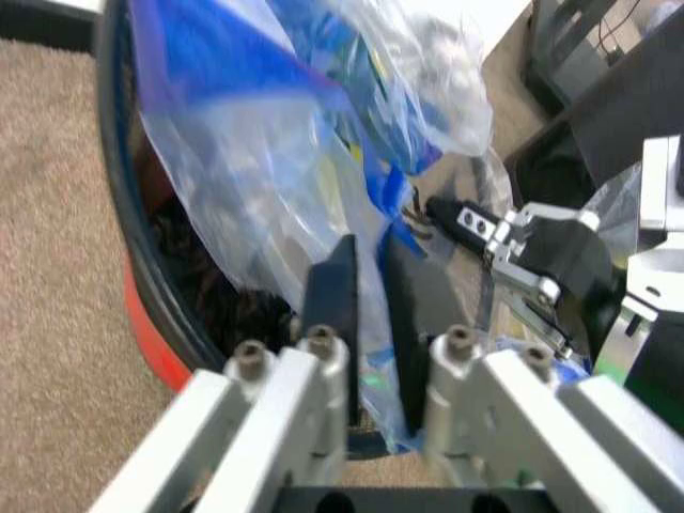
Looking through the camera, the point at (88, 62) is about 44.8 cm away.
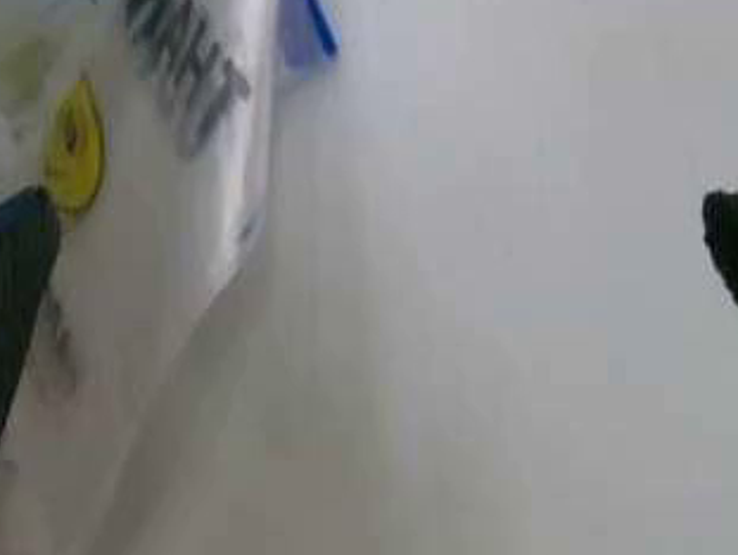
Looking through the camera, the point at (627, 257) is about 41.8 cm away.
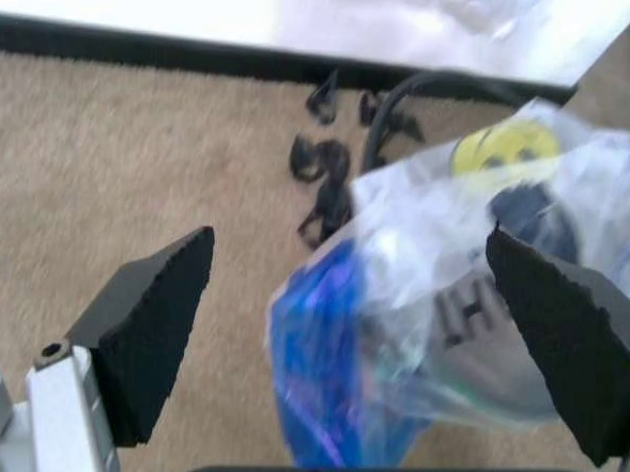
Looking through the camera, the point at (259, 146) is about 56.0 cm away.
